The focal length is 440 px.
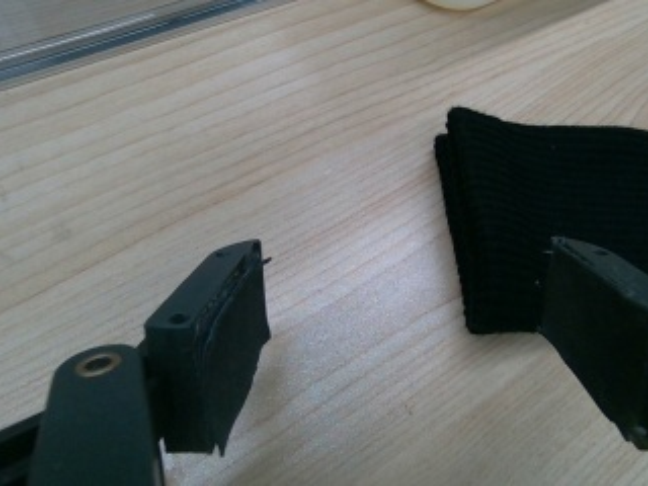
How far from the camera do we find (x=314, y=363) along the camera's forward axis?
4.95 inches

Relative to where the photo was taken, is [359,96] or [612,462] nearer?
[612,462]

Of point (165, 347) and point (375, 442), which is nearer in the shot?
point (165, 347)

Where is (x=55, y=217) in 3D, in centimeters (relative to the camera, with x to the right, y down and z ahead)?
(-8.5, -0.8, 14.6)

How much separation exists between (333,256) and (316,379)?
0.038m

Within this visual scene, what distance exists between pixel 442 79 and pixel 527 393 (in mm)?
123

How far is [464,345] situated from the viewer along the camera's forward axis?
127mm

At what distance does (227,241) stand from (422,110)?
89 millimetres

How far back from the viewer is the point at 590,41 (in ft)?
0.621

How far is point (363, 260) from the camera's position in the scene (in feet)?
0.460

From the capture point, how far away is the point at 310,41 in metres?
0.184

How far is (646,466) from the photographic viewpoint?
112mm

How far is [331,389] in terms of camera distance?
12.2cm

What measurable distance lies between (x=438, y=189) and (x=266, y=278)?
67mm

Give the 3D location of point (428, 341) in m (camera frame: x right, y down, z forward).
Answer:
(0.031, 0.029, 0.128)

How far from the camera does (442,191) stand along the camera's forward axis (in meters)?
0.152

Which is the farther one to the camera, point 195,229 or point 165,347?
point 195,229

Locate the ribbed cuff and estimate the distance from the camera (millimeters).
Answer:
[640, 191], 142 millimeters
